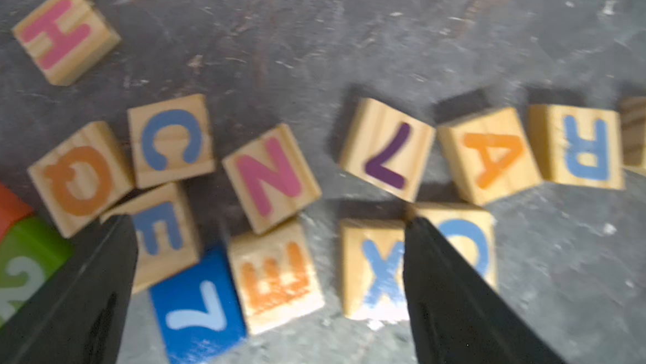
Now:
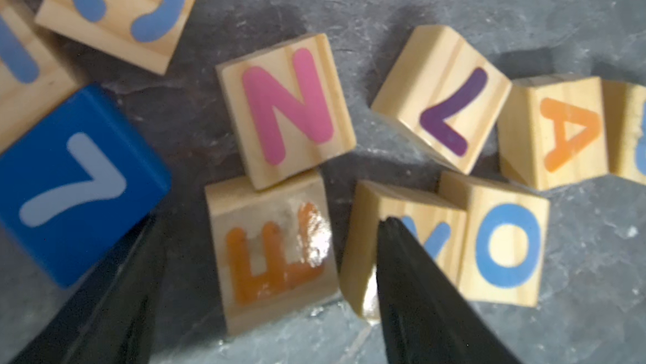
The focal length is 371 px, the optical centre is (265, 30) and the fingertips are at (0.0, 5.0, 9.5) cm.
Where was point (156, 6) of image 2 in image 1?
[189, 140]
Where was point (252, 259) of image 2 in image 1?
[259, 283]
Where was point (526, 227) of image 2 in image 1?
[471, 235]
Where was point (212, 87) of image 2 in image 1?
[227, 172]
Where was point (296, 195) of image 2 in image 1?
[285, 236]
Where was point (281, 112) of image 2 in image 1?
[265, 181]
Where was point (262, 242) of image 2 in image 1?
[265, 271]
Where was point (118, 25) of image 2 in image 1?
[175, 161]
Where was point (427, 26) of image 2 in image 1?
[364, 99]
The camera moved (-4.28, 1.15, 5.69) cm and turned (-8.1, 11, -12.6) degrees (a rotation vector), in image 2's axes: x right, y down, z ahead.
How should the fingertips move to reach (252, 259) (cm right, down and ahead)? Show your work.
In image 1: (259, 283)
Lens distortion: small
With the camera's turn undone = (259, 283) rotated by (8.1, -11, 12.6) degrees = (143, 205)
Disparity in x = 143 - 252 = -109 px
Pixels from centre = 143 - 265 = -122 px
Depth = (focal length * move right - pixels from centre * move ahead) / disparity = (371 * (-4.28) - (-122) * 5.69) / (-109) = (-1587.88 - (-694.18)) / (-109) = -893.7 / (-109) = 8.2 cm
Right of the camera ~ -0.3 cm
Down from the camera ~ 4.8 cm
Offset = (right, down, depth) - fingertips = (-0.3, 4.8, 8.2) - (0.0, 5.0, 9.5) = (-0.3, -0.2, -1.3) cm
Between the fingers? yes
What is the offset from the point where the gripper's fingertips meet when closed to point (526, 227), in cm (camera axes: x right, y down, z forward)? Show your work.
In image 1: (471, 235)
Lens distortion: small
With the camera's turn undone = (471, 235) rotated by (8.1, -11, 12.6) degrees = (340, 187)
Disparity in x = 340 - 526 = -186 px
Pixels from centre = 340 - 265 = 75 px
Depth = (focal length * move right - pixels from centre * move ahead) / disparity = (371 * (-4.28) - 75 * 5.69) / (-186) = (-1587.88 - 426.75) / (-186) = -2014.63 / (-186) = 10.8 cm
Right of the camera ~ 7.6 cm
Down from the camera ~ 5.4 cm
Offset = (right, down, depth) - fingertips = (7.6, 5.4, 10.8) - (0.0, 5.0, 9.5) = (7.6, 0.4, 1.3) cm
Between the fingers? no
